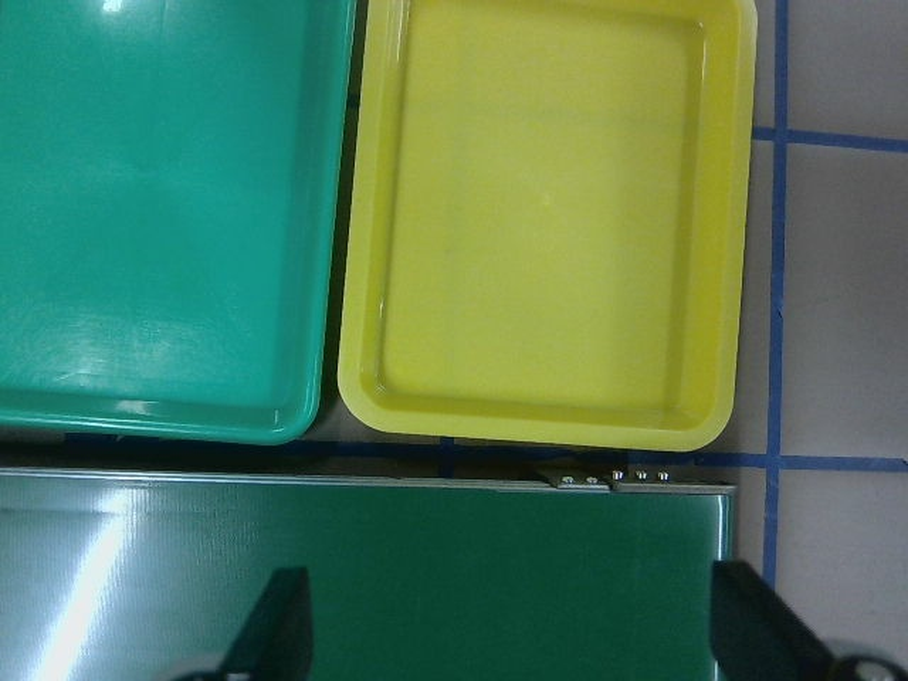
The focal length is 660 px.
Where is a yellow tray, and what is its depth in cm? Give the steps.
Position in the image: (546, 214)
Endpoints: (350, 203), (744, 228)
Size in pixels = sqrt((744 - 350)^2 + (228 - 203)^2) = 395 px
Physical size ≈ 26.3 cm
Depth = focal length * physical size / size in pixels = 660 * 26.3 / 395 = 43.9 cm
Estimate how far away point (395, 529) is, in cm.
38.1
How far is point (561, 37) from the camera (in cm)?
46.4
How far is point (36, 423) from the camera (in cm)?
40.2
